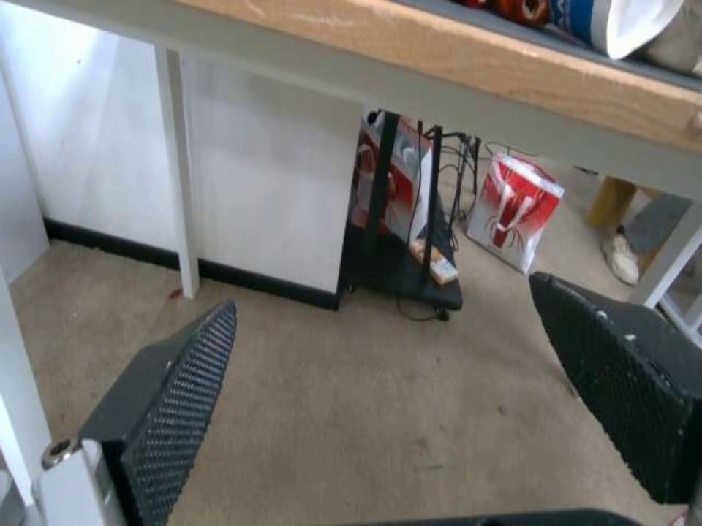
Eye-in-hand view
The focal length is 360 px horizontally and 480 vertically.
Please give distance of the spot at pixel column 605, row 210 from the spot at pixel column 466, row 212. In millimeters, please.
approx. 912 mm
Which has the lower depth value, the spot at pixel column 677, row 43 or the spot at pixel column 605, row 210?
the spot at pixel column 677, row 43
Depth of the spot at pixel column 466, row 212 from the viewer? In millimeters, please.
approx. 1737 mm
